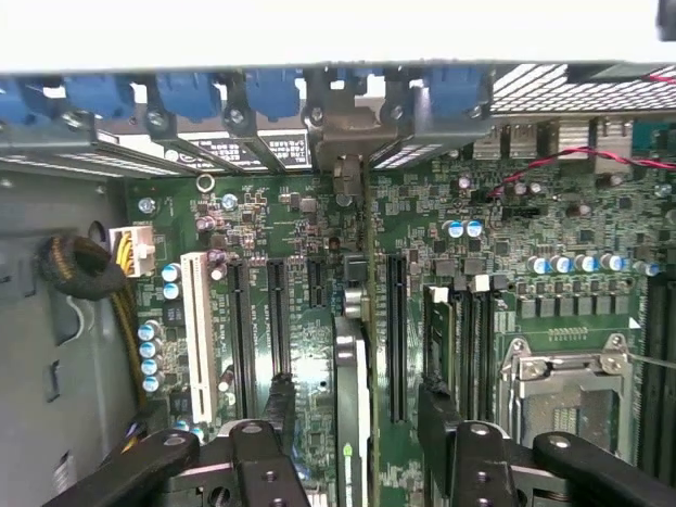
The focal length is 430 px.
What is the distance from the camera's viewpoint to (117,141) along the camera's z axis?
0.391 feet

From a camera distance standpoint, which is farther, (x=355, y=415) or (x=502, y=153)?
(x=502, y=153)

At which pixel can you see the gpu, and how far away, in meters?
(353, 412), 0.160 meters

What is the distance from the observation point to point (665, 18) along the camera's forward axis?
2.78 inches

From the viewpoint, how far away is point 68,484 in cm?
16.9

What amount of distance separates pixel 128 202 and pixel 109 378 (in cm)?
8.7

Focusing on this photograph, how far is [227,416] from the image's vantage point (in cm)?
22.7

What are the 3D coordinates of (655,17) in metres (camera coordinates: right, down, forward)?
(0.052, -0.039, 0.070)

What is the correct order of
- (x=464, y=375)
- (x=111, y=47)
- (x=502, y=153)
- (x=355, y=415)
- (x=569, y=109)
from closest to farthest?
(x=111, y=47) → (x=355, y=415) → (x=569, y=109) → (x=502, y=153) → (x=464, y=375)

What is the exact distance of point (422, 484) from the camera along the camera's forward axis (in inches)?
9.35

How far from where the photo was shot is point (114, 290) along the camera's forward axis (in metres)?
0.173

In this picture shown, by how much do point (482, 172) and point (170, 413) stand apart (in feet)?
0.674

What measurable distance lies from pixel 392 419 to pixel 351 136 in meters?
0.172

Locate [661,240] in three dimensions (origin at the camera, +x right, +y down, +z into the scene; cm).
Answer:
(17.5, -0.7, 22.9)

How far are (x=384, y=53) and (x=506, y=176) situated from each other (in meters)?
0.174

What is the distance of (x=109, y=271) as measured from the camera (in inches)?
6.87

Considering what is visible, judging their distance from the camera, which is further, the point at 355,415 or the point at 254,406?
the point at 254,406

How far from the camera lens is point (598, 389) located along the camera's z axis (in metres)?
0.231
